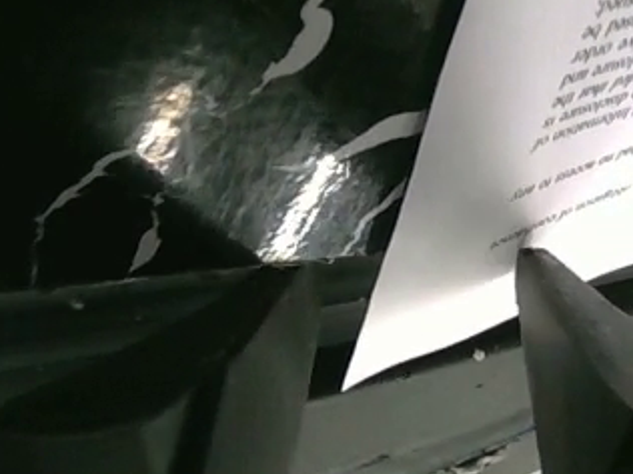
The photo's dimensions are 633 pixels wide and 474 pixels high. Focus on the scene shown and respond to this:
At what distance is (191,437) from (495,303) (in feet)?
0.346

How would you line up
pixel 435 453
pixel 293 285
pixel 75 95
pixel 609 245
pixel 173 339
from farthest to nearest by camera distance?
pixel 435 453 → pixel 609 245 → pixel 293 285 → pixel 173 339 → pixel 75 95

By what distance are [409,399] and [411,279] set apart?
5.5 cm

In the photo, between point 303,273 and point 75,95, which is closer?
point 75,95

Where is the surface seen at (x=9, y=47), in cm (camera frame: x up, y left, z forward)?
(1.6, 2.5, 6.7)

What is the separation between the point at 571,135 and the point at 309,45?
6.0 cm

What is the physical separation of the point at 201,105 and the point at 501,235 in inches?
2.97

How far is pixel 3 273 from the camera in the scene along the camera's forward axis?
0.089 metres

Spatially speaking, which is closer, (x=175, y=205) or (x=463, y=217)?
(x=175, y=205)

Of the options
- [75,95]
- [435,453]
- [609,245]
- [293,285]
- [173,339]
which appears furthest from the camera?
[435,453]

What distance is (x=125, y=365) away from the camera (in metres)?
0.090

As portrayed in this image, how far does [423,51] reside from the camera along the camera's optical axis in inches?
3.53

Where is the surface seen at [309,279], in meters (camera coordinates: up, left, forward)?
(-0.006, 0.001, 0.126)

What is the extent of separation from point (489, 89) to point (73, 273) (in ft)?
0.186

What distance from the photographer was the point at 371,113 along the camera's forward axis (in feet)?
0.311

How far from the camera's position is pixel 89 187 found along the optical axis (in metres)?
0.084

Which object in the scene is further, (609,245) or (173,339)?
(609,245)

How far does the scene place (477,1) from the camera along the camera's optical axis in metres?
0.087

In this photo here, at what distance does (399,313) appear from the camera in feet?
0.475

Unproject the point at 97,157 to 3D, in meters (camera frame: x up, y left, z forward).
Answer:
(0.008, 0.021, 0.081)

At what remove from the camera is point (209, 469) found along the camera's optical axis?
7.7cm

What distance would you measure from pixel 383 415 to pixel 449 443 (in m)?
0.052

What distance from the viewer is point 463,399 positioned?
20.3 cm
